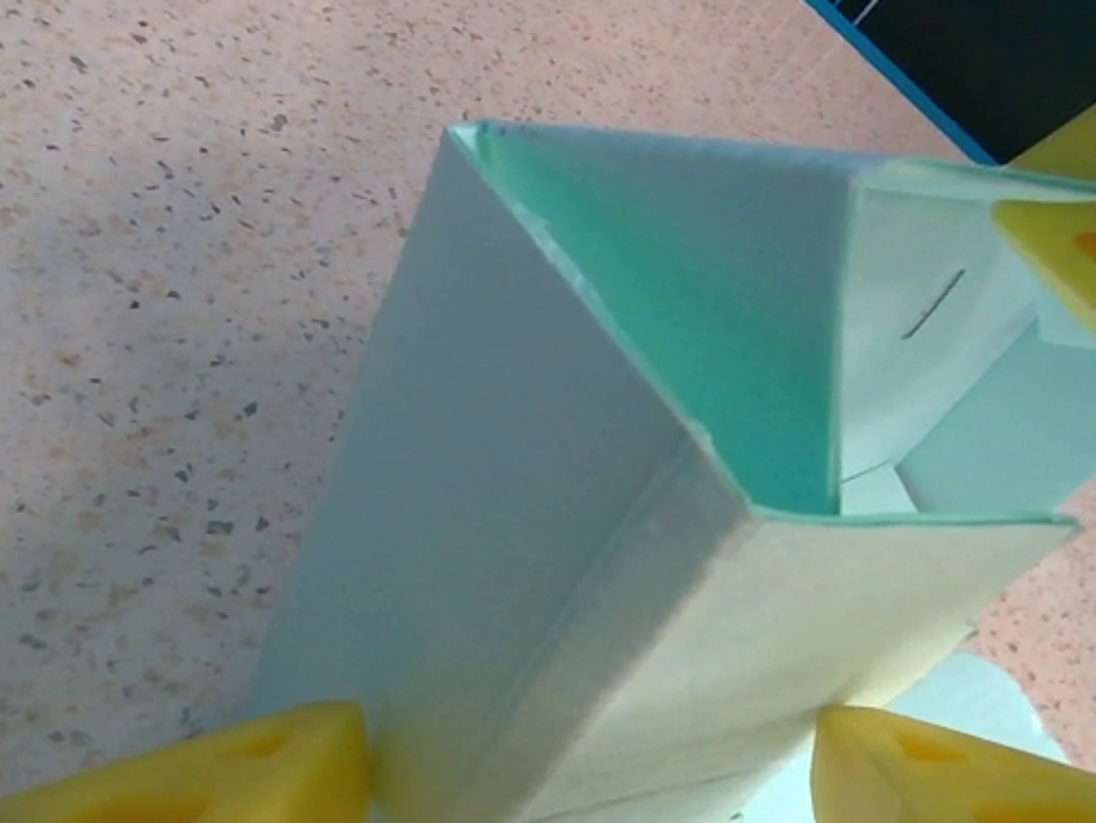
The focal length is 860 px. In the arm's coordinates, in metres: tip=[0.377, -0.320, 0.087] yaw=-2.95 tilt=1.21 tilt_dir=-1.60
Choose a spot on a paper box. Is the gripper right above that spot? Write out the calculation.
Paper box: pixel (602, 349)
Going straight down, the gripper lands at: (591, 747)
Offset right in the image ≈ -0.024 m
Offset up in the image ≈ 0.014 m
Image right, in the arm's axes = (cos(yaw), sin(yaw)) = (cos(-2.95), sin(-2.95)) = (-0.982, -0.190)
Image up, in the arm's axes = (-sin(yaw), cos(yaw)) = (0.190, -0.982)
Move = offset right × image right + offset up × image up = -0.024 × (-0.982, -0.190) + 0.014 × (0.190, -0.982) = (0.026, -0.009) m
Goal = tip + move = (0.377, -0.320) + (0.026, -0.009) = (0.403, -0.329) m
Length of the move = √(0.026² + (-0.009)²) = 0.028 m
Lined up (within 0.02 m)? 0.028 ≥ 0.02, so no
